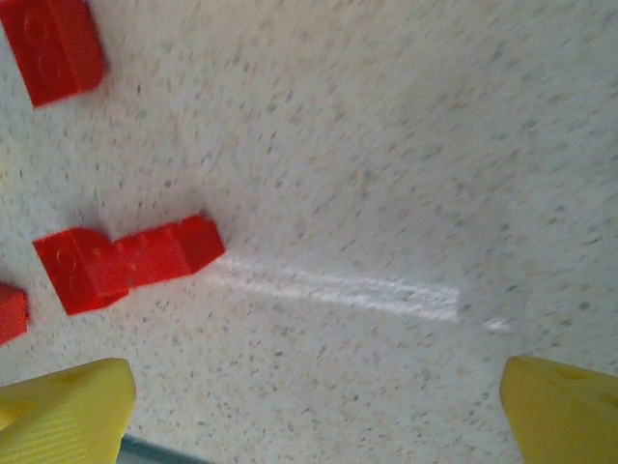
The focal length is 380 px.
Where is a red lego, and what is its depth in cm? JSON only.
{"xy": [93, 271], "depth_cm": 19.2}
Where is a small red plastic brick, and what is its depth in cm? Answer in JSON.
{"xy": [14, 300], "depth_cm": 24.8}
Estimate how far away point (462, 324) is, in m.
0.176
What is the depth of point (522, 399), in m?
0.084
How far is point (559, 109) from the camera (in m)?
0.140
